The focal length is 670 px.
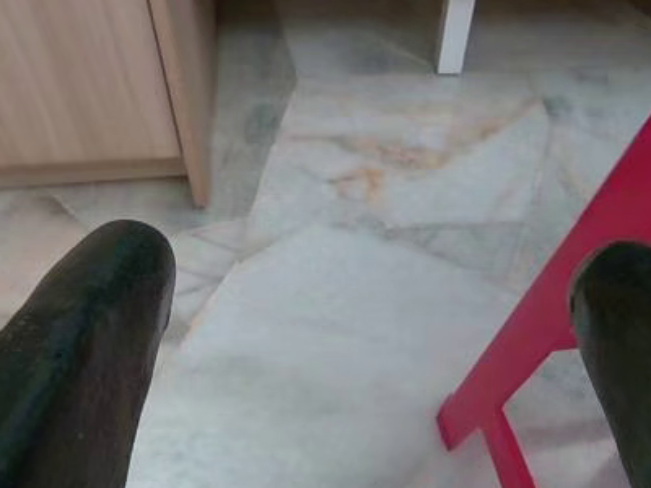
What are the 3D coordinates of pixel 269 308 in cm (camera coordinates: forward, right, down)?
(76.9, -6.6, 7.5)

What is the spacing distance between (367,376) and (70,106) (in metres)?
0.438

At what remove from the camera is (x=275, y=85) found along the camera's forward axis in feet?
3.388

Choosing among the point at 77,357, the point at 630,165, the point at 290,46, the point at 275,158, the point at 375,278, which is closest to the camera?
the point at 77,357

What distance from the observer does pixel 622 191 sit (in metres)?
0.358

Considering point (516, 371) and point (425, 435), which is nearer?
point (516, 371)

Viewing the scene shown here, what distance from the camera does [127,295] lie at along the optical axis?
0.083 m

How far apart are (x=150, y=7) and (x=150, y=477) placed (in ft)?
1.503

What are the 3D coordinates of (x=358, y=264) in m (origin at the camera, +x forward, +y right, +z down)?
(0.811, 0.040, 0.026)

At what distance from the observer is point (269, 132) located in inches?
37.93

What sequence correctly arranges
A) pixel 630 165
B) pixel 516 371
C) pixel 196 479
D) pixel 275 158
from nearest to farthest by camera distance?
pixel 630 165, pixel 516 371, pixel 196 479, pixel 275 158

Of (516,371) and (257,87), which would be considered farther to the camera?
(257,87)

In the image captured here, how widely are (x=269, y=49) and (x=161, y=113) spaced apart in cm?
40.4

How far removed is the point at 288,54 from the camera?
3.551 ft

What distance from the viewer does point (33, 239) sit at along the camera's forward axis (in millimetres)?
832

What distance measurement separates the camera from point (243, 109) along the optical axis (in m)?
0.995

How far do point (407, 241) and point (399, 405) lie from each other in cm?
22.7

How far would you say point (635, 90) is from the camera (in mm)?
1030

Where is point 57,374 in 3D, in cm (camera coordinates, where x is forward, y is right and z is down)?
(6.5, -2.6, 1.3)

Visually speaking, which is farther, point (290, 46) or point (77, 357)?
point (290, 46)

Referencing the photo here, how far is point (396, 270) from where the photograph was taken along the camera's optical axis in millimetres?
805

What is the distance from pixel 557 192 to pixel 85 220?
0.626 meters

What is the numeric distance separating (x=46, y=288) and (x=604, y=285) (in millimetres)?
75
